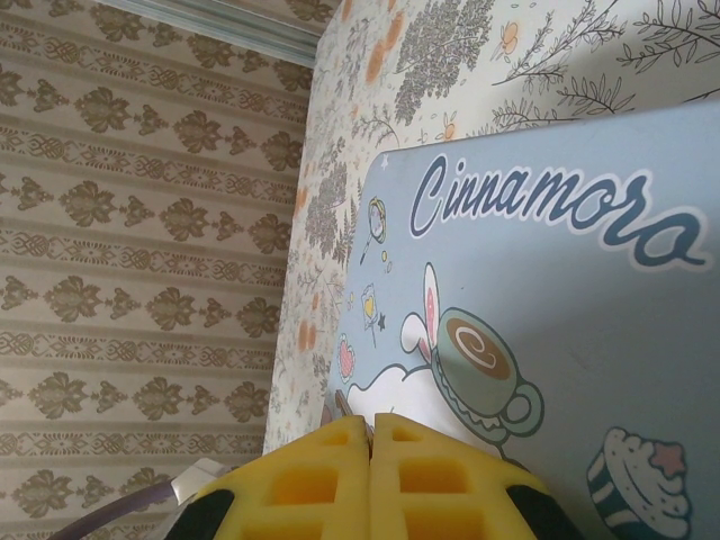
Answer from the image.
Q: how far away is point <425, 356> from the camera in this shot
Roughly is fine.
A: About 0.11 meters.
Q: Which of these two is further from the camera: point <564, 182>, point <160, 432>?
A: Point <160, 432> sits farther back.
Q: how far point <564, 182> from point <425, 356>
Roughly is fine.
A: Approximately 0.05 meters.
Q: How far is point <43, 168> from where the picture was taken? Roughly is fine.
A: 0.62 meters from the camera.
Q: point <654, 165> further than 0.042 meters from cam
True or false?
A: true
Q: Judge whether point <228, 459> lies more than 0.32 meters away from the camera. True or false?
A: true
